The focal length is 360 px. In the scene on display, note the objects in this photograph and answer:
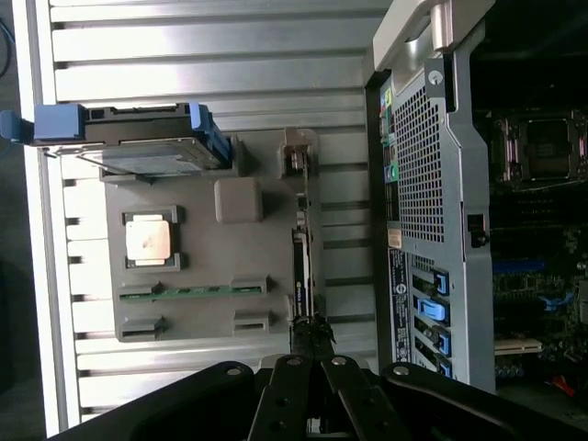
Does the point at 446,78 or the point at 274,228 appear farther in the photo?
the point at 274,228

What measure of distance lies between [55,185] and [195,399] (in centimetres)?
36.7

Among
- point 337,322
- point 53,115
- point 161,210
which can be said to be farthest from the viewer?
point 337,322

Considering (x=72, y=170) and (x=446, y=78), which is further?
(x=72, y=170)

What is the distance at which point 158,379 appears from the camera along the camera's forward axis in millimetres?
378

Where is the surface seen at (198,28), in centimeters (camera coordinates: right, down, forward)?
(-9.7, -20.2, 37.0)

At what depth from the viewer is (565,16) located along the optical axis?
28.2 centimetres

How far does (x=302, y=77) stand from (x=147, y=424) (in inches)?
14.06

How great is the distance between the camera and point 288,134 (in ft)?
0.818

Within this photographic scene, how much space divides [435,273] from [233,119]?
9.72 inches

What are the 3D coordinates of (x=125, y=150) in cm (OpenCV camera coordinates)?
(-10.8, -4.8, 23.1)

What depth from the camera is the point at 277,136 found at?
0.371 meters

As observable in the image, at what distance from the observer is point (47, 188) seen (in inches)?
14.61

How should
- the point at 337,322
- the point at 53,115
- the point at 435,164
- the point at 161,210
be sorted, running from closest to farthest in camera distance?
the point at 53,115, the point at 435,164, the point at 161,210, the point at 337,322

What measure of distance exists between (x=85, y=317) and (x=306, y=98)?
1.062 feet

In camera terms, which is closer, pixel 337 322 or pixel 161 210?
pixel 161 210

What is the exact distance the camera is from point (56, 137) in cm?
21.1

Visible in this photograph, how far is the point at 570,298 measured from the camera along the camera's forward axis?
35.8cm

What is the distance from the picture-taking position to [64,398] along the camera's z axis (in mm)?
380

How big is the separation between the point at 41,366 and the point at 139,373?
10.4cm

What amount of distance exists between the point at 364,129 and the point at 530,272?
0.739ft

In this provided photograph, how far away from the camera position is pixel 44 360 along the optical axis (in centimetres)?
37.7

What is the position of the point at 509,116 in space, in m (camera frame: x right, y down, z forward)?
(0.217, -0.109, 0.360)
